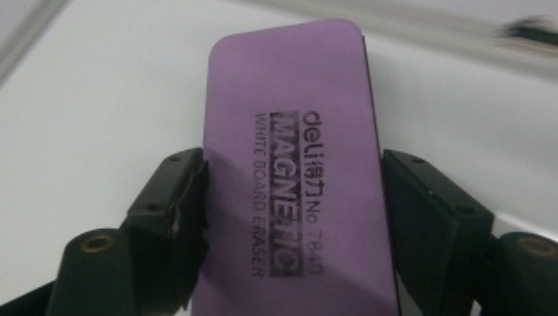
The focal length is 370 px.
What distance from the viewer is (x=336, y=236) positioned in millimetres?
81

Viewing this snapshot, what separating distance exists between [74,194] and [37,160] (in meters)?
0.028

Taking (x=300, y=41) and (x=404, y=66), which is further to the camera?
(x=404, y=66)

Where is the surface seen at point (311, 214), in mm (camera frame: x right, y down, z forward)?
(7, 13, 83)

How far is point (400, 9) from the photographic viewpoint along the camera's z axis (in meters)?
0.149

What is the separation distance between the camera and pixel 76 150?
15.1 cm

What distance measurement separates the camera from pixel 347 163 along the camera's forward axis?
8.6cm

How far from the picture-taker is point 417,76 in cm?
13.7

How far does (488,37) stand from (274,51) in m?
0.086

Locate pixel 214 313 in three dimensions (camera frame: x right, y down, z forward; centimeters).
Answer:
(-1.4, 3.4, 7.9)

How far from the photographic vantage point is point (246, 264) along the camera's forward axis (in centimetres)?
8.1

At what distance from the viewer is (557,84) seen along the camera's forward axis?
0.126 m

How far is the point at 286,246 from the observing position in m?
0.081

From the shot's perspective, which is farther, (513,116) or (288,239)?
(513,116)

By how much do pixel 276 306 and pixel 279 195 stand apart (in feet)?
0.079

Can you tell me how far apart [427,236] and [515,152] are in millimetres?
69

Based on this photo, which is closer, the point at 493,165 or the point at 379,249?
the point at 379,249

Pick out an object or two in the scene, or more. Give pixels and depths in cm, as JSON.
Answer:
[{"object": "eraser", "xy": [294, 210], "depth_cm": 8.4}]
